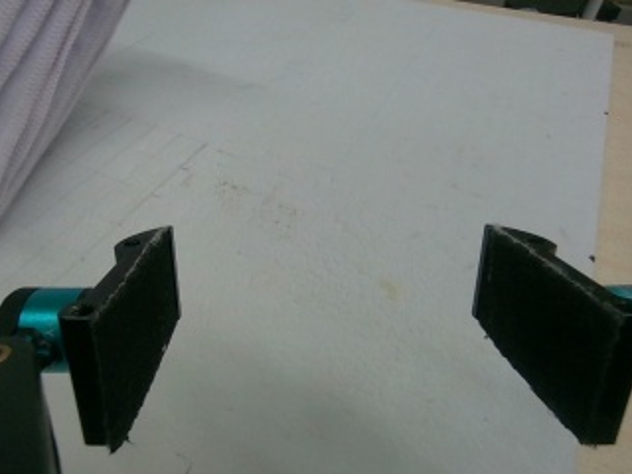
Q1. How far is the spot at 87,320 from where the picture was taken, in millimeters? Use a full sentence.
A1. The spot at 87,320 appears at a camera distance of 65 mm.

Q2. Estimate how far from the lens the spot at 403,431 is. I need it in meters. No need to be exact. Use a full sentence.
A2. Looking through the camera, the spot at 403,431 is about 0.14 m away.

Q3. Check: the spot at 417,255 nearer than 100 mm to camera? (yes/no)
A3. no

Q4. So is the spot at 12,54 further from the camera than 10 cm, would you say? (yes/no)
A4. yes

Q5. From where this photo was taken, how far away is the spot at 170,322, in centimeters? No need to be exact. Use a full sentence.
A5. The spot at 170,322 sits 11 cm from the camera.

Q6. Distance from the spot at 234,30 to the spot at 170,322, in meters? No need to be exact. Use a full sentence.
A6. Measured in 3D, the distance from the spot at 170,322 to the spot at 234,30 is 0.31 m.

